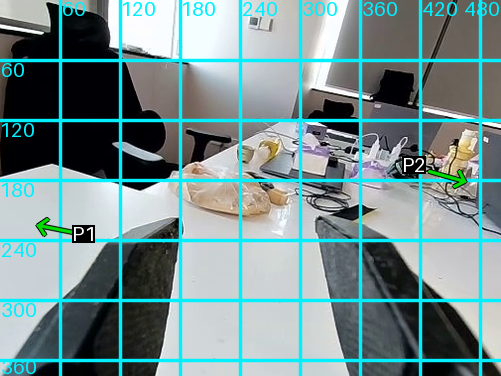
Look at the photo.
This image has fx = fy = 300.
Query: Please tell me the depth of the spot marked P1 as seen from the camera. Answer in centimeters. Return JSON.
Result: {"result_cm": 40.6}
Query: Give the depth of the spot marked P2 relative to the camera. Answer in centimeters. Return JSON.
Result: {"result_cm": 102.7}
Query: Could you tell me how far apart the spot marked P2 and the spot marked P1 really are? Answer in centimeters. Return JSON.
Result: {"result_cm": 118.0}
